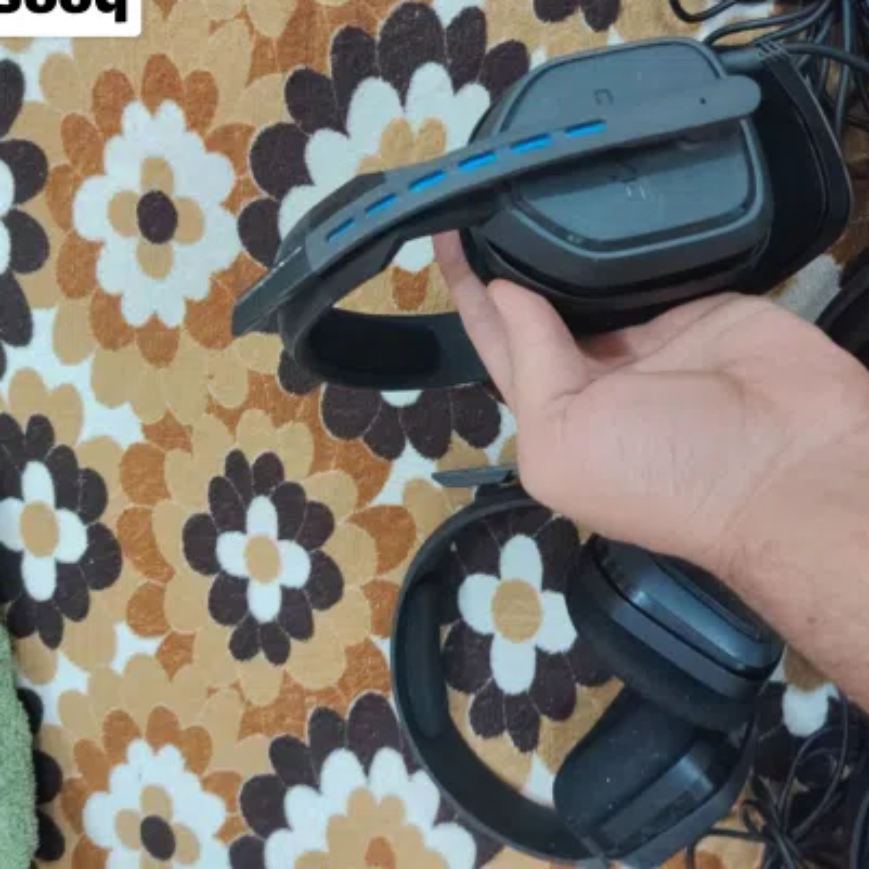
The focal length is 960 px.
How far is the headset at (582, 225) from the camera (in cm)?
38.5
